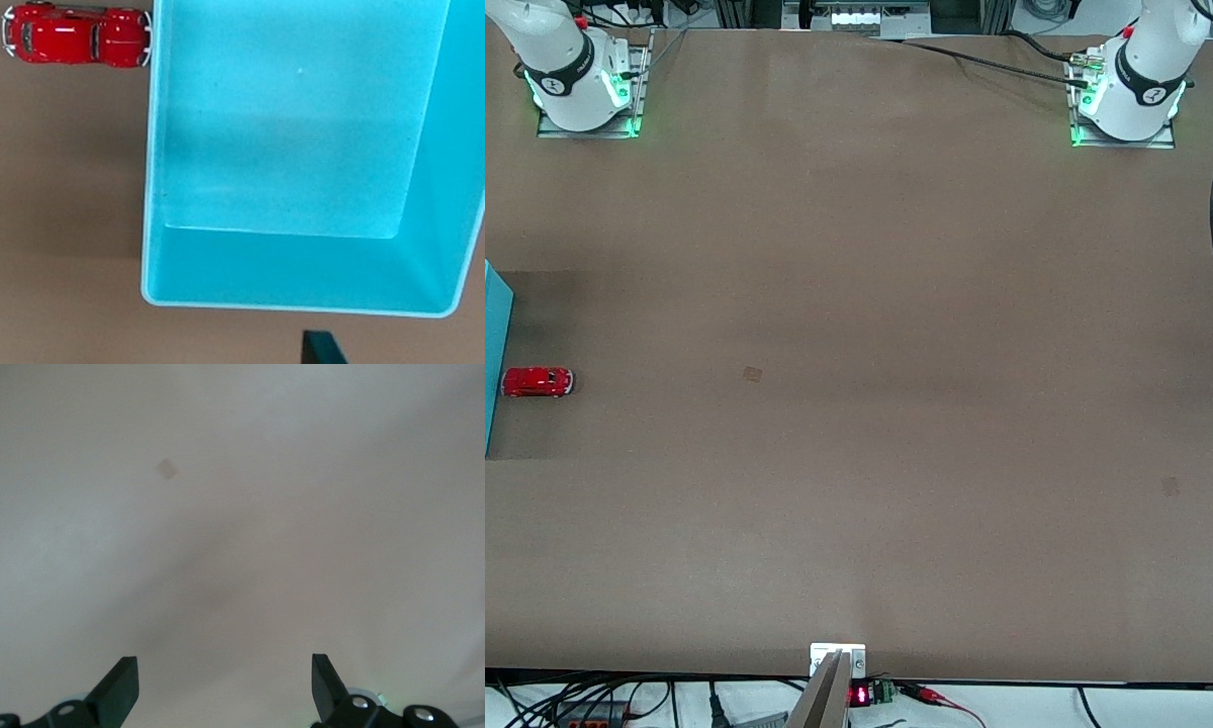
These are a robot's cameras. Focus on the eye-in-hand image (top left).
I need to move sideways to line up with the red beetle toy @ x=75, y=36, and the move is 0.061 metres to the left.
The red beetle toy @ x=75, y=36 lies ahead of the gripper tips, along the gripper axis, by 0.279 metres.
